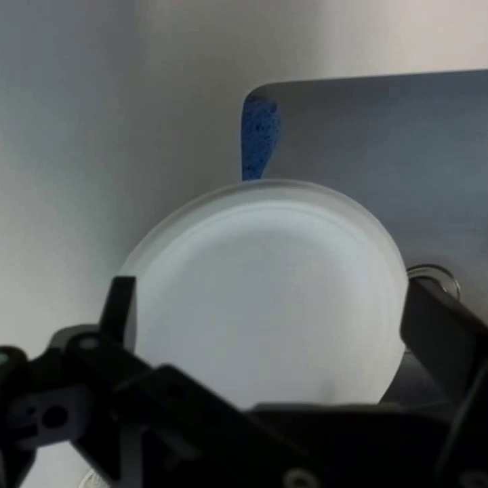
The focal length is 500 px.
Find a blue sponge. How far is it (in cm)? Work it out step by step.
Location: (261, 132)
Edges: (240, 136), (278, 138)
Apparent size = sqrt((278 - 240)^2 + (138 - 136)^2) = 38 px
True size ≈ 2.6 cm
Depth = focal length * true size / apparent size = 500 * 2.6 / 38 = 34.2 cm
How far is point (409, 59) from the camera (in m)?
0.330
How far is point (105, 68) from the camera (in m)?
0.304
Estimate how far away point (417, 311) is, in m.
0.153
